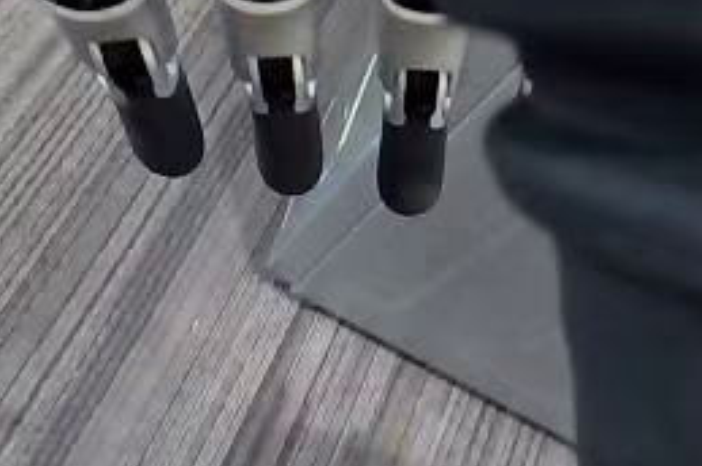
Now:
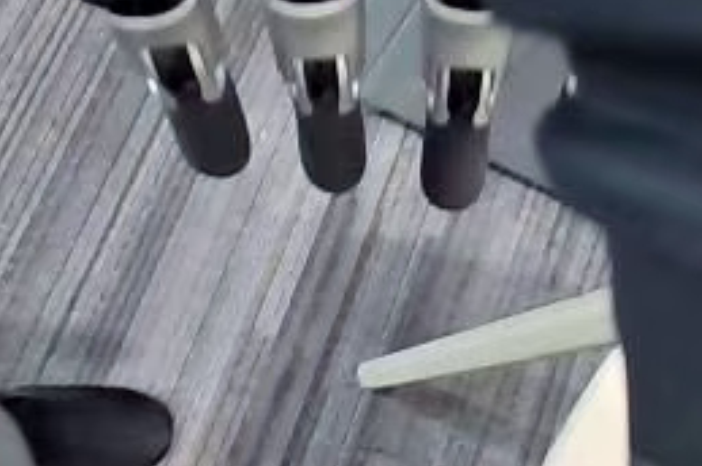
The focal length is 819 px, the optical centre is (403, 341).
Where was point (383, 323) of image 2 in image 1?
out of view
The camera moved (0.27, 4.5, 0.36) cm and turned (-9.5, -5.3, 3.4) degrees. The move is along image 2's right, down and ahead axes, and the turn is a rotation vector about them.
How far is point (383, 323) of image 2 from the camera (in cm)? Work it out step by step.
In image 1: out of view, so can't triangulate
Depth by eye ≈ 61.7 cm
